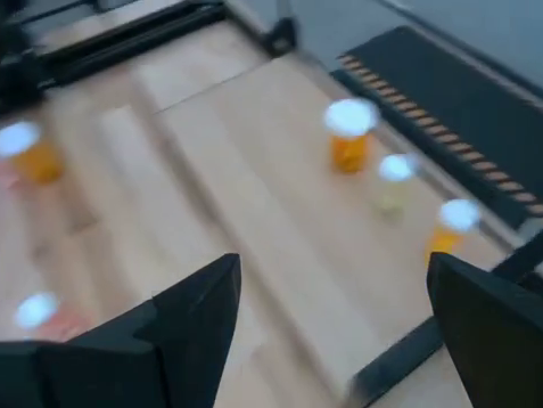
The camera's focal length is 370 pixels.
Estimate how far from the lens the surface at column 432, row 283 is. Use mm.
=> 98 mm
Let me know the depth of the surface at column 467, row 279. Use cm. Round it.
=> 8 cm
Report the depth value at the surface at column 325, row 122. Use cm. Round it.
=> 43 cm
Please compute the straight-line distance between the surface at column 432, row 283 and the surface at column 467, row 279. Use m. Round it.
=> 0.02 m
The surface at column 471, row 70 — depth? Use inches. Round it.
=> 69 in
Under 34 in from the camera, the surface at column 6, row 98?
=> Yes
